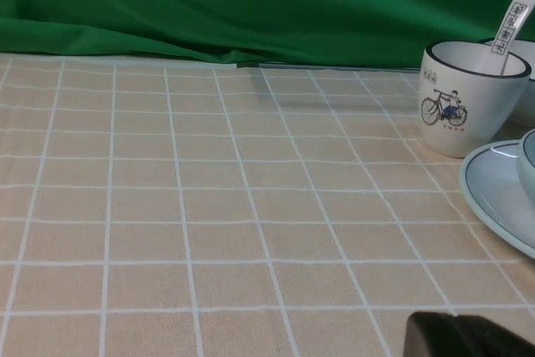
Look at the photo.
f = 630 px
Let's figure out how wide the black-rimmed cup @ <469, 98> is. Measure in centimeters. No need to be exact. Tell me briefly.
Measured across, the black-rimmed cup @ <469, 98> comes to 7cm.

The length of the black-rimmed cup @ <469, 98> is what in centimeters? No need to be exact. Tell me briefly.
The object referred to as the black-rimmed cup @ <469, 98> is roughly 9cm long.

